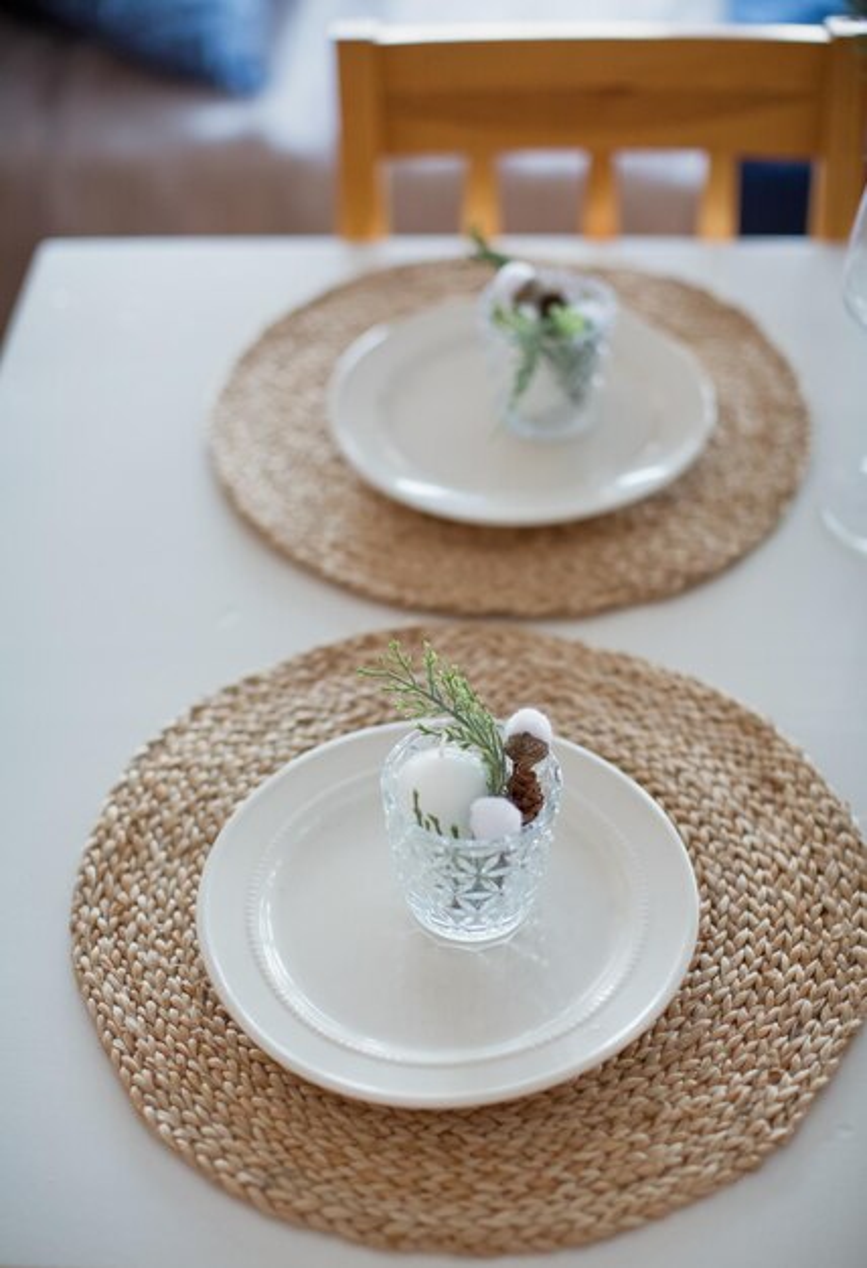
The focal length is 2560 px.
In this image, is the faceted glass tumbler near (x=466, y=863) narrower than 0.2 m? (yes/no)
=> yes
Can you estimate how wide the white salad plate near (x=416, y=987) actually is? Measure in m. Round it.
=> 0.23 m
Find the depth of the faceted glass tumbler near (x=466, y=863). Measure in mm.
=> 1167 mm
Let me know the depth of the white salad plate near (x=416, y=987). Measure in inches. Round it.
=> 47 in
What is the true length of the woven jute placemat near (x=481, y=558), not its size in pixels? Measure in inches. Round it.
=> 14 in
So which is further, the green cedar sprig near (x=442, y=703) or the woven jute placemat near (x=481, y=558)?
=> the woven jute placemat
